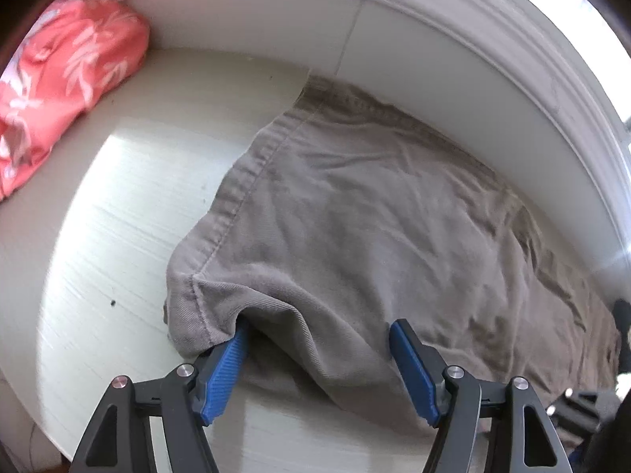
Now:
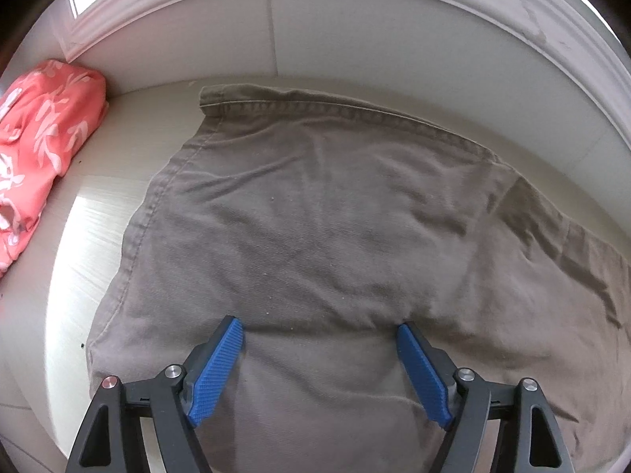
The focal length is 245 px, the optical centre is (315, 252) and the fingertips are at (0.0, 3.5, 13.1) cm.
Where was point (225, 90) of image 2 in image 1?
[335, 81]
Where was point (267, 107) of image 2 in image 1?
[367, 108]
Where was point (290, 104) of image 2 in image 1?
[386, 113]
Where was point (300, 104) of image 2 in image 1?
[393, 116]
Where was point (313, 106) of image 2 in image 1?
[404, 121]
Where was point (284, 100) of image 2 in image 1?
[381, 108]
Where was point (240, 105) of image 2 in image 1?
[345, 98]
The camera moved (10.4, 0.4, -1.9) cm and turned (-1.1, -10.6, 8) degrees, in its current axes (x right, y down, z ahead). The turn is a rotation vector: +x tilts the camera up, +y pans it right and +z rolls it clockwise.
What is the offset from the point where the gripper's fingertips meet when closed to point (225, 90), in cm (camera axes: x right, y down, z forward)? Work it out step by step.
Same point in image 1: (335, 81)
Lens distortion: too large to triangulate
Estimated depth ≈ 16.8 cm
Right of the camera ≈ -7.8 cm
Down from the camera ≈ -14.1 cm
Offset = (right, down, depth) - fingertips = (-7.8, -14.1, 16.8) - (0.0, 3.5, 13.1) = (-7.8, -17.6, 3.7) cm
Would closing now pinch that exact spot? no
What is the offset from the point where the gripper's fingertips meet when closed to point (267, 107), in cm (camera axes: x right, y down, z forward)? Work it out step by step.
Same point in image 1: (367, 108)
Lens distortion: too large to triangulate
Estimated depth ≈ 17.5 cm
Right of the camera ≈ -4.0 cm
Down from the camera ≈ -12.1 cm
Offset = (right, down, depth) - fingertips = (-4.0, -12.1, 17.5) - (0.0, 3.5, 13.1) = (-4.0, -15.6, 4.4) cm
Would closing now pinch that exact spot? no
